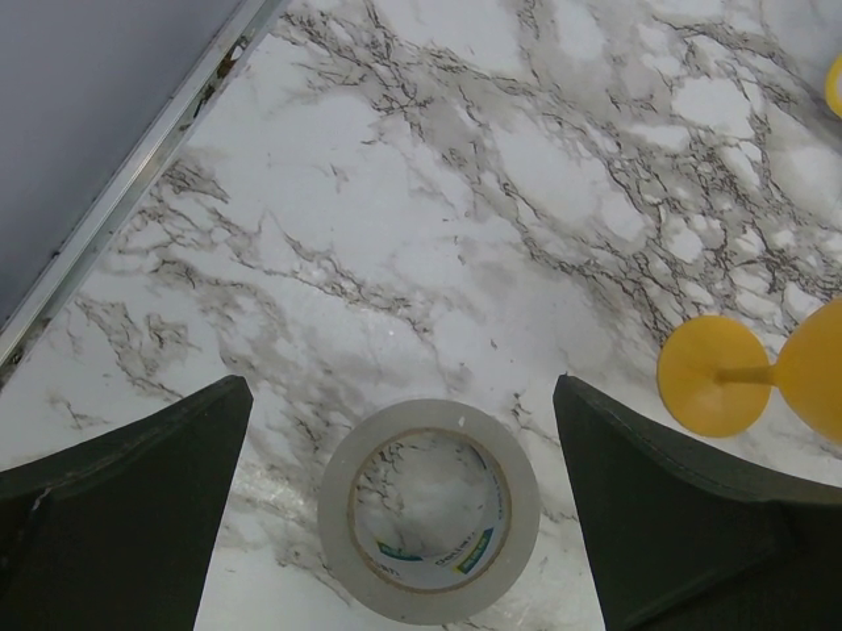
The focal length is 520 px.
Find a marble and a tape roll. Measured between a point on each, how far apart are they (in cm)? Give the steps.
Marble: pixel (469, 200), depth ≈ 31.7 cm
Tape roll: pixel (445, 588), depth ≈ 24.9 cm
Difference across the image ≈ 20.5 cm
Depth difference = 31.7 - 24.9 = 6.8 cm
Straight-line distance = √(difference across the image² + depth difference²) = √(20.5² + 6.8²) = 21.6 cm
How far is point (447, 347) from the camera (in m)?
0.306
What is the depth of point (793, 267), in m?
0.331
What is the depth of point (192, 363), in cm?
29.2
